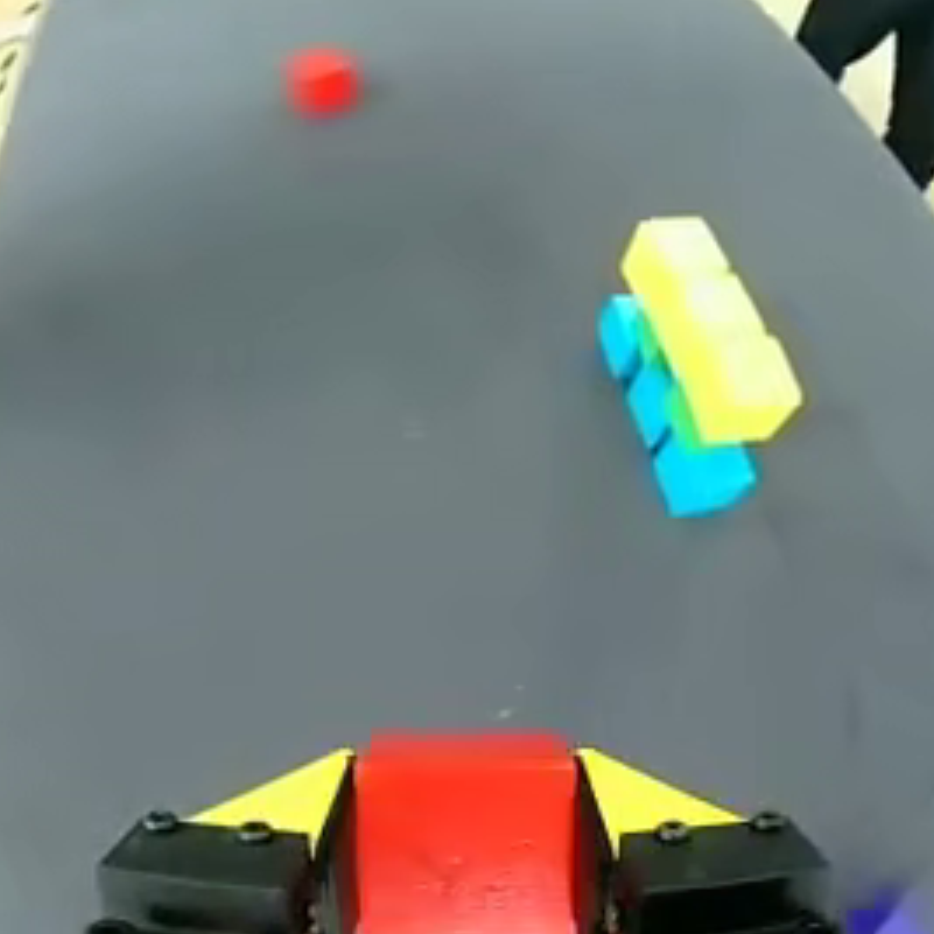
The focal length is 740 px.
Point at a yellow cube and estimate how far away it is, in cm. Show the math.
Pixel: (743, 393)
Opposite edges: (722, 343), (759, 438)
Apparent size = √((759 - 722)² + (438 - 343)²) = 102 px
Actual size ≈ 3.8 cm
Distance from the camera = focal length · actual size / apparent size = 740 · 3.8 / 102 = 27.6 cm
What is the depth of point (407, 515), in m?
0.31
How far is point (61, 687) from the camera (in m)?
0.25
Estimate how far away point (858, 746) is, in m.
0.30
